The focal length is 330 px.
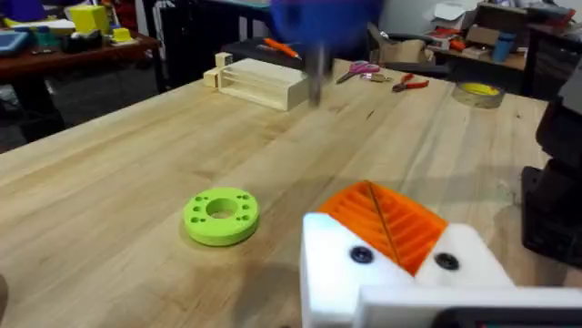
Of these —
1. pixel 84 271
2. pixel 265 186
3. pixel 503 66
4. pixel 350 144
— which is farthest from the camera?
pixel 503 66

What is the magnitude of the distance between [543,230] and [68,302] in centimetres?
52.3

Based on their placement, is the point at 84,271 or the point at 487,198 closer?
the point at 84,271

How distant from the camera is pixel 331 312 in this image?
3.63 inches

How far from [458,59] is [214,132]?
209.7 cm

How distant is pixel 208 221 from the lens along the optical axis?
37.4 cm

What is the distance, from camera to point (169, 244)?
370mm

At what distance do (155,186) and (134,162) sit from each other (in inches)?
2.93

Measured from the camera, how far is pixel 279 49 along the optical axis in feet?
2.73

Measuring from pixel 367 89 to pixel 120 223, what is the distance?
2.072 ft

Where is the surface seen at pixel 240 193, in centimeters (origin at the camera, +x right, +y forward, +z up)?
(-6.1, 41.8, -3.3)

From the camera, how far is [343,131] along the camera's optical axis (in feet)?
2.03

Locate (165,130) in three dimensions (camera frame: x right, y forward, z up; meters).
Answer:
(-0.219, 0.587, 0.065)

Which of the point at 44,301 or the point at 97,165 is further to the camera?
the point at 97,165

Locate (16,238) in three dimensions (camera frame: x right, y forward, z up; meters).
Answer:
(-0.301, 0.367, -0.078)

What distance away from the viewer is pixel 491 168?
0.54 metres

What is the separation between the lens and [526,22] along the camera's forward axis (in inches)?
79.80

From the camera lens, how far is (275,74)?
2.338 ft

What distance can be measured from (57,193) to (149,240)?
6.50 inches

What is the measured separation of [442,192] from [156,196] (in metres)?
0.40

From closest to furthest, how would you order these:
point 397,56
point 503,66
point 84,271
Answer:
point 84,271, point 397,56, point 503,66

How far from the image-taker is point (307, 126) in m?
0.63

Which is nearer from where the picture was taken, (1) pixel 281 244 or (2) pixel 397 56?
(1) pixel 281 244
